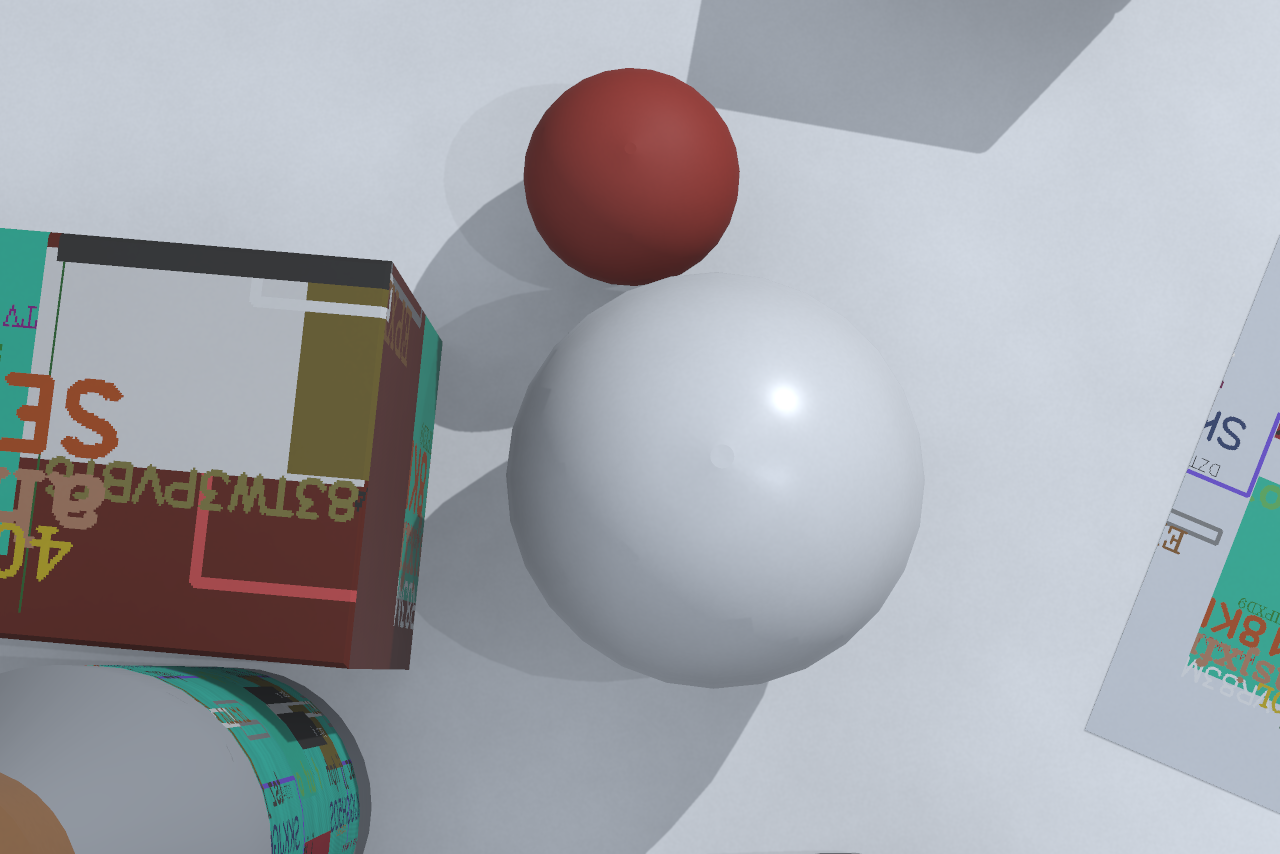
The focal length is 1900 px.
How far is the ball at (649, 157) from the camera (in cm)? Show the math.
True span ≈ 3.9 cm
Opposite edges: (558, 256), (704, 98)
Span in pixels = √((704 − 558)² + (256 − 98)²) = 215 px
Distance = focal length × true span ÷ span in pixels = 1900 × 3.9 ÷ 215 = 34.5 cm
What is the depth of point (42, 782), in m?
0.221
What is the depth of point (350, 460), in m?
0.290
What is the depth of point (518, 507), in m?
0.315
